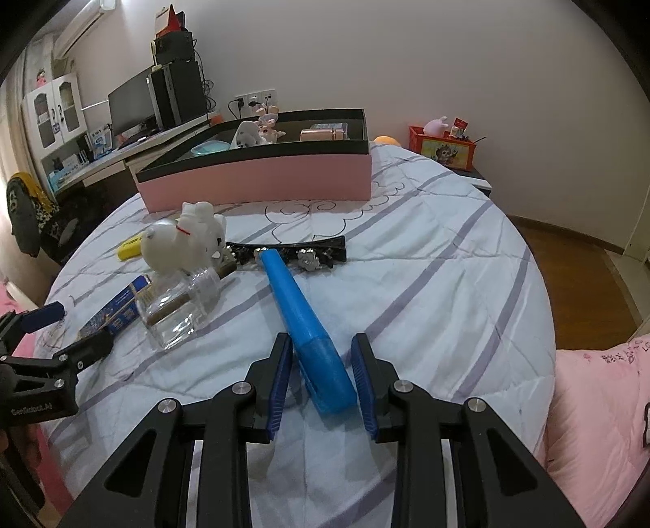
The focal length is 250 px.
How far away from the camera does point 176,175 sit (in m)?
0.23

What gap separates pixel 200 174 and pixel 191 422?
0.782 feet

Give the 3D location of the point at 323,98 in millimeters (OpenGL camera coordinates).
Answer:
(19, 953, -1078)

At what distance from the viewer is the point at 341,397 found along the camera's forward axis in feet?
0.30

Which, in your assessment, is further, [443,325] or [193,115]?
[193,115]

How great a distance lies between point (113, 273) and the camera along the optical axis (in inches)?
7.11

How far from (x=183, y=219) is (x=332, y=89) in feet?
4.28

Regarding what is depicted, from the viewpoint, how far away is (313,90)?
1.05 meters

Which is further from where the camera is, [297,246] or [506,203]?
[506,203]

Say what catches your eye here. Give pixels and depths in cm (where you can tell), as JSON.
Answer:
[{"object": "red box", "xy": [443, 148], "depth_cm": 98.5}, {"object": "blue tube", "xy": [301, 313], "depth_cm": 11.8}, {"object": "black beaded strip", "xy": [309, 250], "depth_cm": 16.2}, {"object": "monitor", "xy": [130, 106]}]

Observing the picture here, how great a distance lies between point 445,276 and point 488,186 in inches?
44.52

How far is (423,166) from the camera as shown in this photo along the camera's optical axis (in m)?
0.28

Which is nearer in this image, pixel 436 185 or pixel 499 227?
pixel 499 227

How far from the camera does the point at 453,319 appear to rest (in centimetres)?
12.4

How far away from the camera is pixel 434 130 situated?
968 millimetres

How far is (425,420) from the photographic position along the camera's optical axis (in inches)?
2.34

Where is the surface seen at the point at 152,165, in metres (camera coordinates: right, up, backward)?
(-0.222, 0.149, -0.253)

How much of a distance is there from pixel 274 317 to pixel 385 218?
123 millimetres
